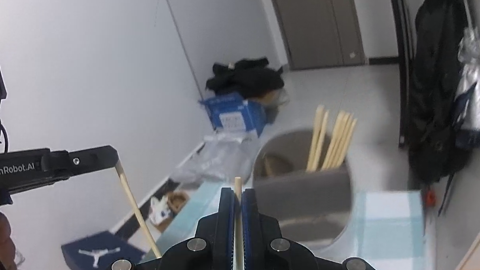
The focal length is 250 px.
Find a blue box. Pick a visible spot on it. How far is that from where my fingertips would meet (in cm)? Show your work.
Where the fingertips would meet: pixel (240, 199), depth ≈ 12.9 cm
Blue box: pixel (230, 113), depth ≈ 148.9 cm
Ahead = object depth − fingertip depth = 148.9 − 12.9 = 136.0 cm
Right of the fingertips ≈ -4.9 cm
Down from the fingertips ≈ -14.6 cm
Distance = √(ahead² + right² + down²) = √(136.0² + (-4.9)² + (-14.6)²) = 136.9 cm
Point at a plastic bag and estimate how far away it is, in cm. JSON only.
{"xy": [226, 156], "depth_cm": 118.3}
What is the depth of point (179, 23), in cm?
134.2
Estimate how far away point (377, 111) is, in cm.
136.0
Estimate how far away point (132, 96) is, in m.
1.090
